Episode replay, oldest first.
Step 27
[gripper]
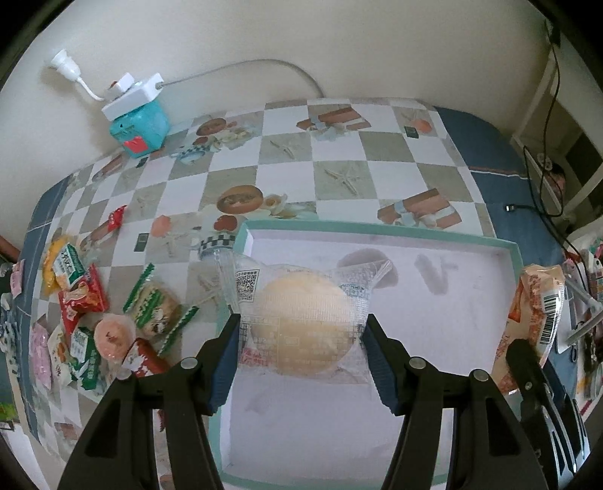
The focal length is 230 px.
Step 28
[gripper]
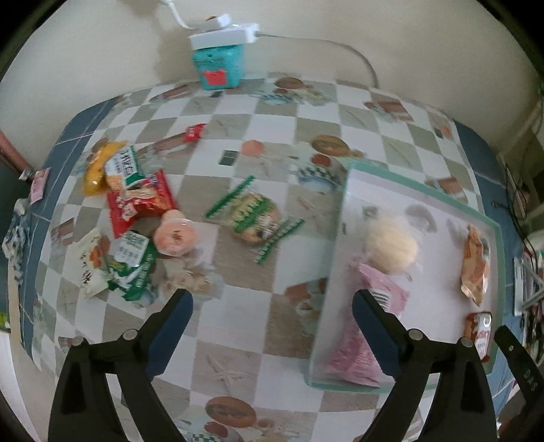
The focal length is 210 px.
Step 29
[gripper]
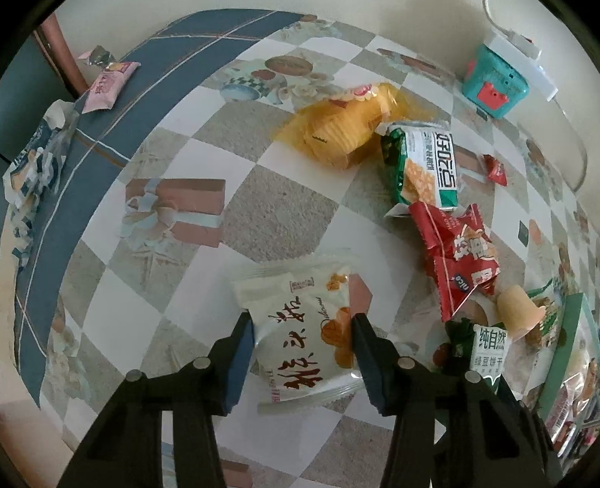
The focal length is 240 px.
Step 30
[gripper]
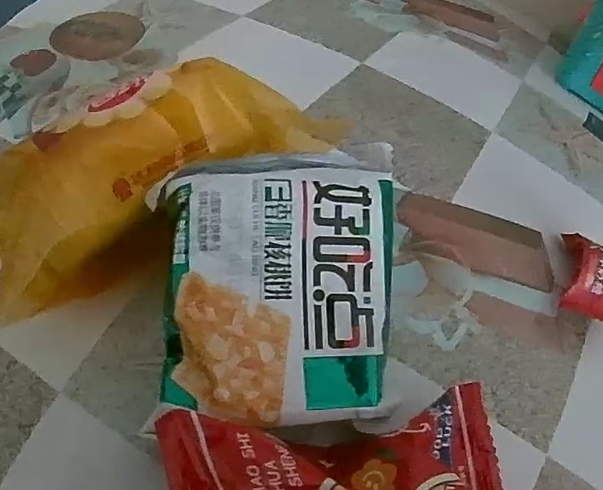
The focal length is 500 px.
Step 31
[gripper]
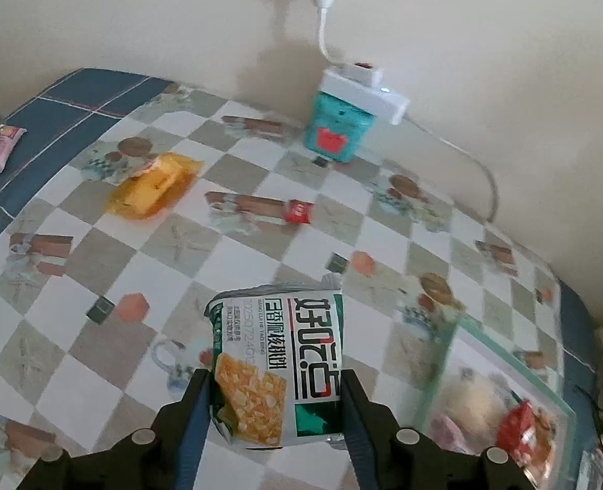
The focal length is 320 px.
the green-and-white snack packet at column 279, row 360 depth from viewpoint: 4.1 inches
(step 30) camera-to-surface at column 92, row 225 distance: 4.7 inches
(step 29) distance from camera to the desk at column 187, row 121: 6.8 inches
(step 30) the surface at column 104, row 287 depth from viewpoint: 5.6 inches
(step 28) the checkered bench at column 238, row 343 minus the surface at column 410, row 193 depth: -1.5 inches
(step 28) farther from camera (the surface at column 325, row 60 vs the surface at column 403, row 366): The surface at column 325, row 60
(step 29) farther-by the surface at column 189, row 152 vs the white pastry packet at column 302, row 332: 2.1 inches
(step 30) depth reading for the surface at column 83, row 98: 7.5 inches
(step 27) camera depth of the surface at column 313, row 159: 10.2 inches
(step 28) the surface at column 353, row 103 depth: 11.4 inches
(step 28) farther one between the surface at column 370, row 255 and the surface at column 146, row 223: The surface at column 146, row 223
